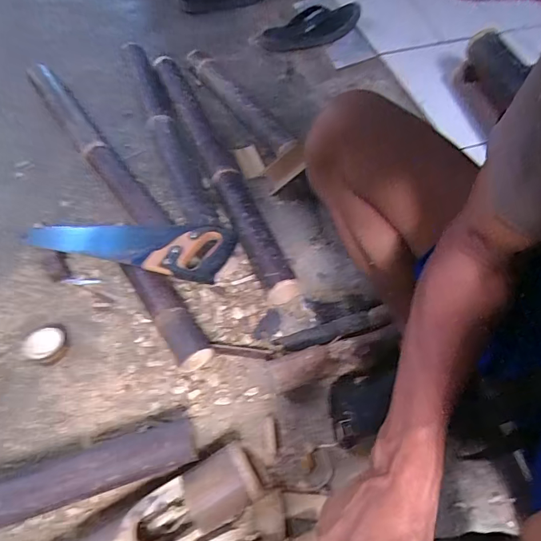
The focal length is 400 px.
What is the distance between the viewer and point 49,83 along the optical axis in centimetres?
103.9

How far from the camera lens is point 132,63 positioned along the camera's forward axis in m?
1.026

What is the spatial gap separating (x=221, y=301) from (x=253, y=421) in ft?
0.721

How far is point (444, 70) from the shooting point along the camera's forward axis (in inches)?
37.84

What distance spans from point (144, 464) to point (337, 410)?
0.281 metres

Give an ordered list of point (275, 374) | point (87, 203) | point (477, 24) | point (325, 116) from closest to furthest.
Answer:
point (325, 116) → point (275, 374) → point (87, 203) → point (477, 24)

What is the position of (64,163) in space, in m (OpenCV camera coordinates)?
(-0.467, -0.241, 0.914)

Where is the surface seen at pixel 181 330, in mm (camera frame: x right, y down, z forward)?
(-144, 96, 649)

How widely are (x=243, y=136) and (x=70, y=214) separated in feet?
1.388

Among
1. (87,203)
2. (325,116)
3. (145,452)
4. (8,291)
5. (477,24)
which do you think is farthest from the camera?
(477,24)

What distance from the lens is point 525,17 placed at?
1152mm

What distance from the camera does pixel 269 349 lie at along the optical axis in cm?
67.9

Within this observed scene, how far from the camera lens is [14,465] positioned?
1.960 feet

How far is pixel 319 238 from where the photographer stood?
2.663 ft

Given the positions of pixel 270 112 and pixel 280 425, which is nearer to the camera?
pixel 280 425

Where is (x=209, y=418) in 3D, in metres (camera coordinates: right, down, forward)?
(-0.096, 0.231, 0.628)

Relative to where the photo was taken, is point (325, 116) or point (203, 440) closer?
point (325, 116)

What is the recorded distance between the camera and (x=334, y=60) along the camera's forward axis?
1.044m

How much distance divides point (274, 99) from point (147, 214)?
441 mm

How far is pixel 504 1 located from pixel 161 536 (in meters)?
1.515

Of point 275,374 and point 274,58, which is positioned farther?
point 274,58

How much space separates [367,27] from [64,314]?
1.030m

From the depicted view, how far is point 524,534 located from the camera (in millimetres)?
298
